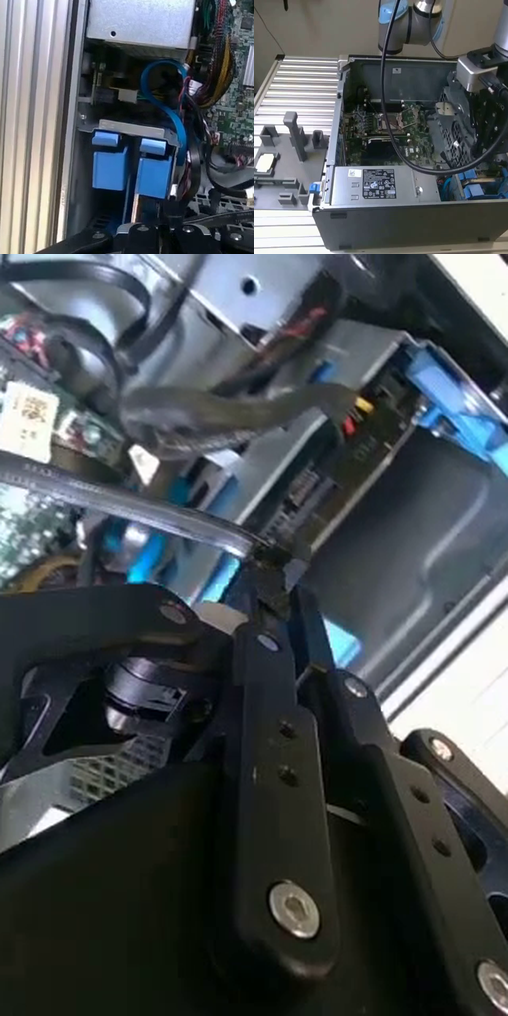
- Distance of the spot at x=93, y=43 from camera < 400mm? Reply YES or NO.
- YES
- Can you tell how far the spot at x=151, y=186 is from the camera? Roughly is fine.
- ~187mm
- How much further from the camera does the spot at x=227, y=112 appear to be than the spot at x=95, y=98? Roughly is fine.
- ~100mm
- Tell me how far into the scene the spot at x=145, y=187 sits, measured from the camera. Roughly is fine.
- ~188mm
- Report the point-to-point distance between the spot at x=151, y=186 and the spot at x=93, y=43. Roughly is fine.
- ~103mm
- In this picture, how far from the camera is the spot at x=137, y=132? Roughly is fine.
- ~184mm
